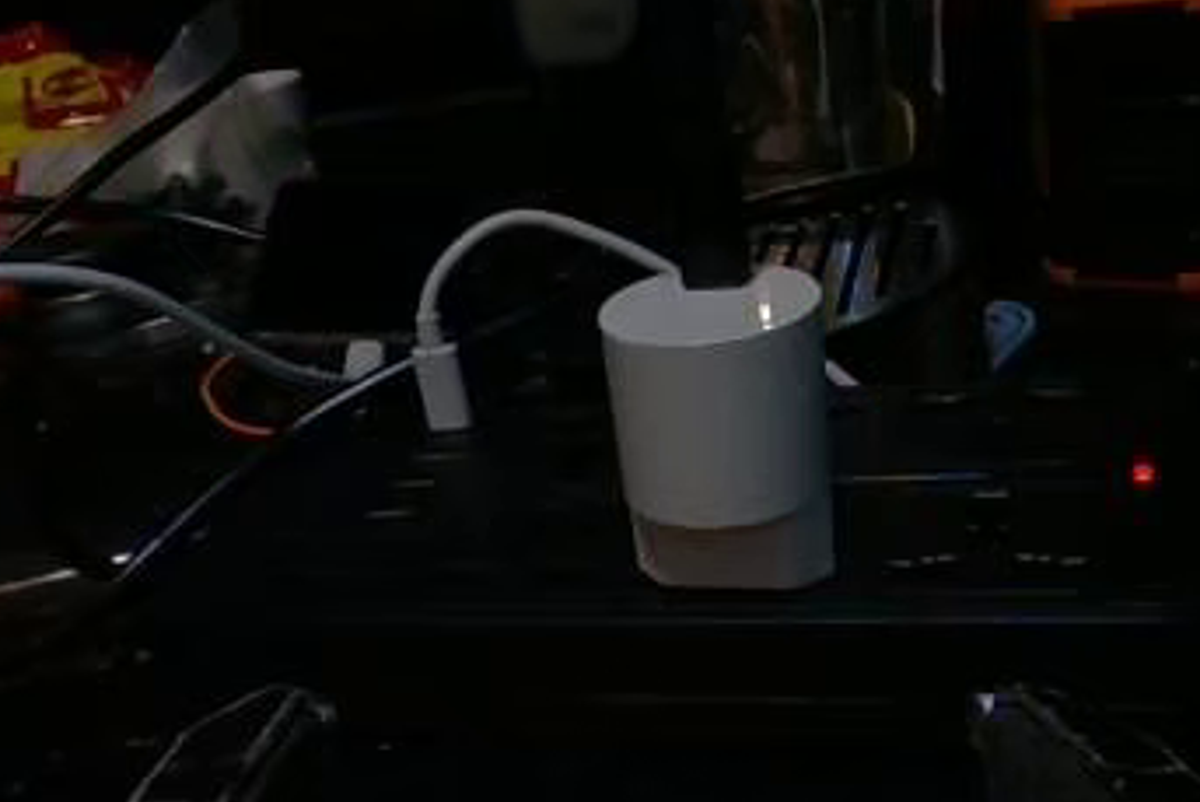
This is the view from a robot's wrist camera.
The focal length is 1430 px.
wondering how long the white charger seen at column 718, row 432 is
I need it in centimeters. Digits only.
5
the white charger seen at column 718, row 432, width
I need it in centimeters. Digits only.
3
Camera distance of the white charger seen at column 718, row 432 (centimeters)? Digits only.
22
